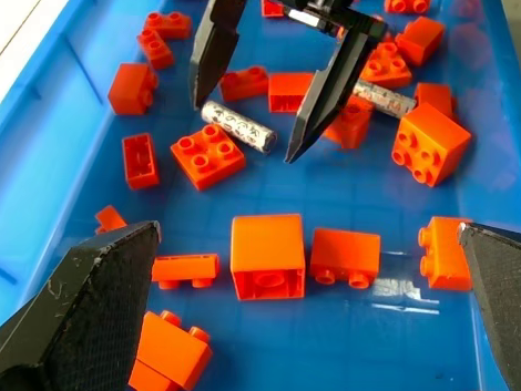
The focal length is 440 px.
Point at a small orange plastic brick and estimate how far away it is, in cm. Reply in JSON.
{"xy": [266, 243], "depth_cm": 17.9}
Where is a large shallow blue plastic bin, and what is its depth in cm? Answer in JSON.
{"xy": [308, 383], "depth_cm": 17.5}
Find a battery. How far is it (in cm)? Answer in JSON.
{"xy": [256, 135], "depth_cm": 23.3}
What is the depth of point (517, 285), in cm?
7.6
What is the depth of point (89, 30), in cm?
23.6
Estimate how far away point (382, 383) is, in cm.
17.4
